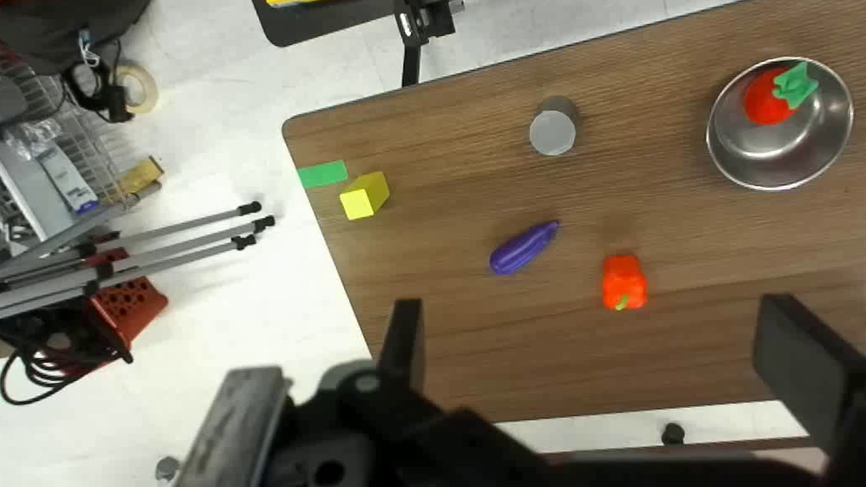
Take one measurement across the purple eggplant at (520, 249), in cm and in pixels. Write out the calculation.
Actual span ≈ 8.9 cm
Edge pixels: (491, 269), (559, 224)
Span in the image = sqrt((559 - 491)^2 + (269 - 224)^2) = 82 px
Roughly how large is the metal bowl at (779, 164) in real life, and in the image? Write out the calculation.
Actual span ≈ 12.2 cm
Edge pixels: (743, 71), (816, 176)
Span in the image = sqrt((816 - 743)^2 + (176 - 71)^2) = 128 px
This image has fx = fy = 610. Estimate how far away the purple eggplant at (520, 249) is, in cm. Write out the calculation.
Distance = focal length * actual span / span in the image = 610 * 8.9 / 82 = 66.2 cm
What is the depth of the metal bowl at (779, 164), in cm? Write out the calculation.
Distance = focal length * actual span / span in the image = 610 * 12.2 / 128 = 58.1 cm
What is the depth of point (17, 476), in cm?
226.1
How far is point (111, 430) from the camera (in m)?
2.054
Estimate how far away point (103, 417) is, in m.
2.030
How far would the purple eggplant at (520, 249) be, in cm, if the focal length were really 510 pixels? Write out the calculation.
Distance = focal length * actual span / span in the image = 510 * 8.9 / 82 = 55.4 cm
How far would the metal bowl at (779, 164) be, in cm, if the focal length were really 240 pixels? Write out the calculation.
Distance = focal length * actual span / span in the image = 240 * 12.2 / 128 = 22.9 cm
